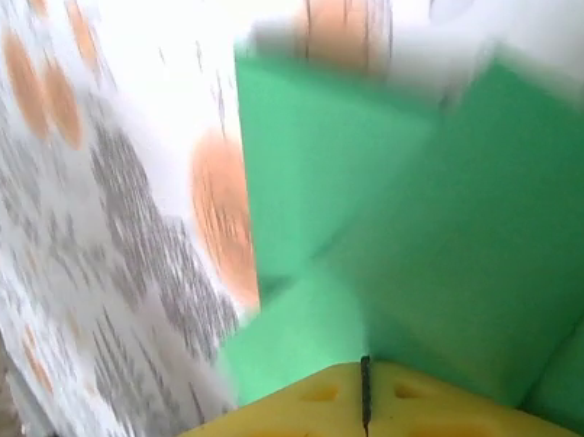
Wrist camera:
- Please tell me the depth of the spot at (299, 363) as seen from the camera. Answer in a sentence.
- I'd estimate 0.106 m.
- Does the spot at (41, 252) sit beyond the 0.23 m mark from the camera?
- yes
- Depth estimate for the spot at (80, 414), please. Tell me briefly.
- 0.385 m, roughly.
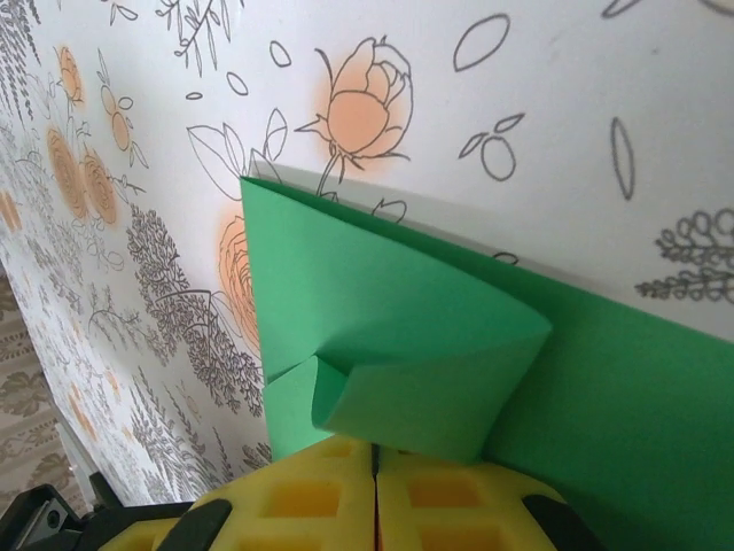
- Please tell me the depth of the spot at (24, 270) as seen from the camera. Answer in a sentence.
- I'd estimate 0.377 m.
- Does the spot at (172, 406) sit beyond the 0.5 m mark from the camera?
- no
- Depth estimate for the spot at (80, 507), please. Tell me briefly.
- 0.651 m, roughly.
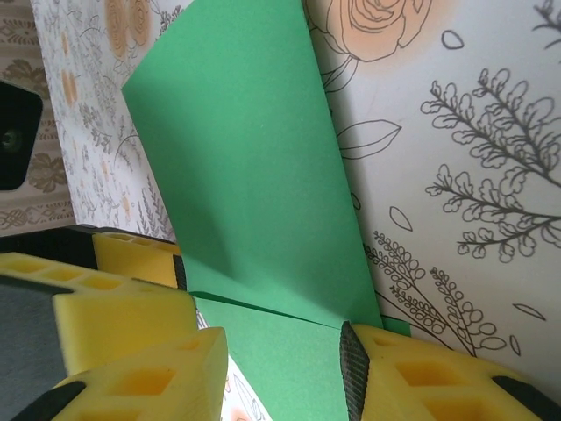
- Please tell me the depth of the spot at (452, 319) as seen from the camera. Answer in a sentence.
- I'd estimate 0.073 m.
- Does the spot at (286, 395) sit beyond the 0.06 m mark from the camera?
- yes
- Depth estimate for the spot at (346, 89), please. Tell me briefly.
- 0.082 m, roughly.
